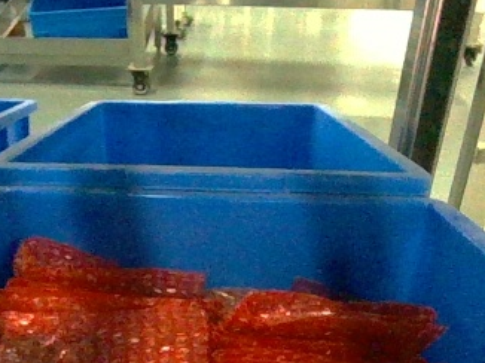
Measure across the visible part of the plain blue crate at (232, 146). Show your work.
Physical span ≈ 35.7 cm
Edge pixels: (18, 144), (392, 149)
Span in the image = √((392 - 18)² + (149 - 144)²) = 374 px
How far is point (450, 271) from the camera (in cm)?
40.3
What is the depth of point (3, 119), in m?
0.772
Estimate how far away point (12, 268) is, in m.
0.461
